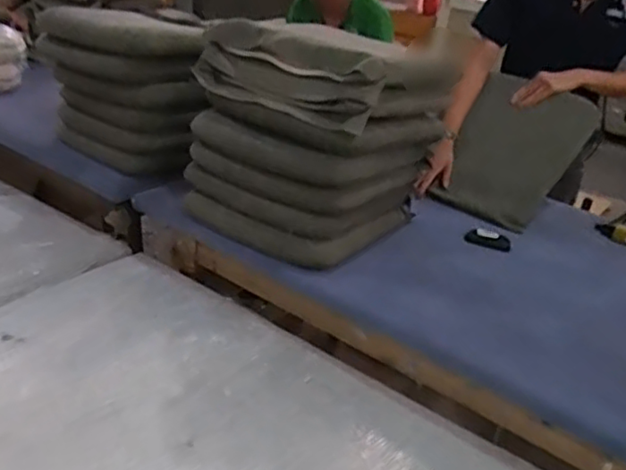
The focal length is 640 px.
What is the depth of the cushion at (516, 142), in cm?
175.8
